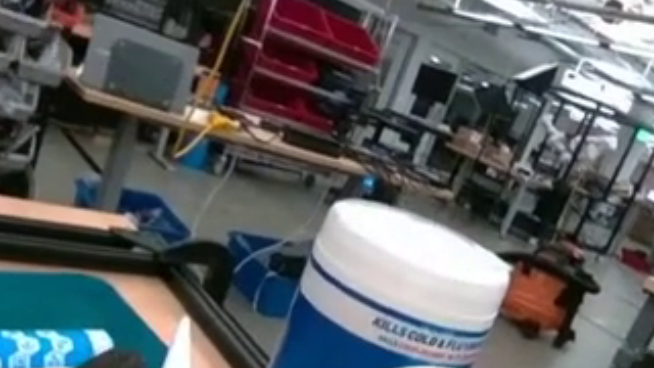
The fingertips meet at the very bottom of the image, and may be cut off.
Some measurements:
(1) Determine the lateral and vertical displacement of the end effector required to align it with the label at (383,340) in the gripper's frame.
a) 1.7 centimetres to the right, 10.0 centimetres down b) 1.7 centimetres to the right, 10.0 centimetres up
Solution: a
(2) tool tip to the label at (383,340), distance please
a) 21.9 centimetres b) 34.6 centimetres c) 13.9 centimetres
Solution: a
